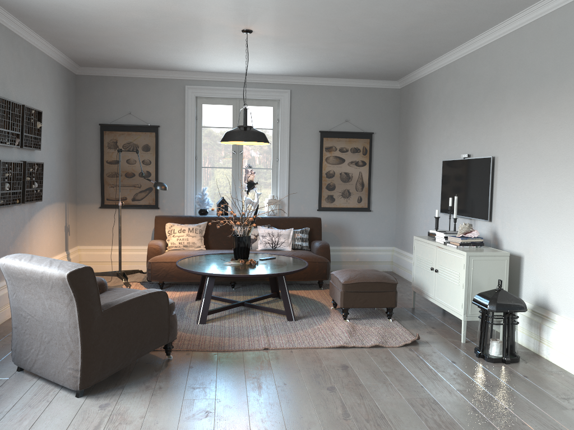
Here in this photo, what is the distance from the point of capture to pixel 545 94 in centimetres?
389

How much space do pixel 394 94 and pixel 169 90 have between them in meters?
3.18

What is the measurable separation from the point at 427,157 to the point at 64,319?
461 cm

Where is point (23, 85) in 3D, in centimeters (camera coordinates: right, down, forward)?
(-260, -124, 490)

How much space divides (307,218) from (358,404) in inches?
147

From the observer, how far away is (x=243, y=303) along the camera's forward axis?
4937mm

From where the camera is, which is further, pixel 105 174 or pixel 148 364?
pixel 105 174

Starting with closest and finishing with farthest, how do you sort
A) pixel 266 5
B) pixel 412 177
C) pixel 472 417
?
pixel 472 417 < pixel 266 5 < pixel 412 177

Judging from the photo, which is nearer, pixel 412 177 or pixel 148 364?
pixel 148 364

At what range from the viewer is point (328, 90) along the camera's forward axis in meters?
7.02

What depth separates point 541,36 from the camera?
3.95 meters

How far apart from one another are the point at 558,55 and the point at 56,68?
5236 mm

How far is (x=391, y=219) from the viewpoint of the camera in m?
7.27

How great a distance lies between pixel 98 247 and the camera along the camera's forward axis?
6.78 meters

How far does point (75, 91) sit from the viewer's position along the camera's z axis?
6592mm

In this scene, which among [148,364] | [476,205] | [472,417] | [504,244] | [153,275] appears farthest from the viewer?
[153,275]

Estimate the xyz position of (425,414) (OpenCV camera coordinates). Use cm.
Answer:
(79, 116, 285)

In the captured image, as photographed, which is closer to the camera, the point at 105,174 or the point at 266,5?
the point at 266,5

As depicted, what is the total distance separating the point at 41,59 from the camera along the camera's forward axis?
212 inches

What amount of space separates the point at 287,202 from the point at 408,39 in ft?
9.41

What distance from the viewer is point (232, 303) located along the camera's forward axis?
5.02 m

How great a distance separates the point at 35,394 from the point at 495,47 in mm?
4639

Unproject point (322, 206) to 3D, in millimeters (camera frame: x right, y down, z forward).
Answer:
(500, -70, 7095)
